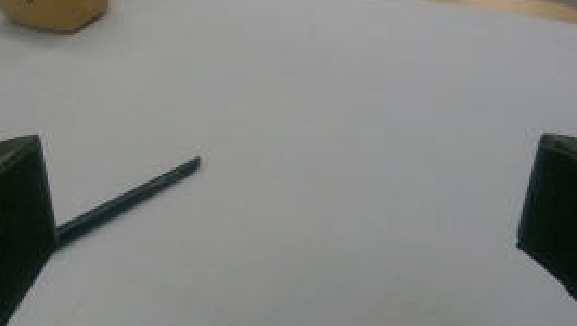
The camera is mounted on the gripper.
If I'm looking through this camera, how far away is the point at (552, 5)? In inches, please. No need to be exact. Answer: 19 inches.
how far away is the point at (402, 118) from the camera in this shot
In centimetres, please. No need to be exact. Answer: 28 centimetres.
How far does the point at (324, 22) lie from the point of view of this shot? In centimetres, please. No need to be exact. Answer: 37 centimetres.
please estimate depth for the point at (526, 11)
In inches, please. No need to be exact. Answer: 18 inches.
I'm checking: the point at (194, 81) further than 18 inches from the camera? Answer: Nope.
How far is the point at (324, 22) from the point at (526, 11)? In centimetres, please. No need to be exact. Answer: 22 centimetres.
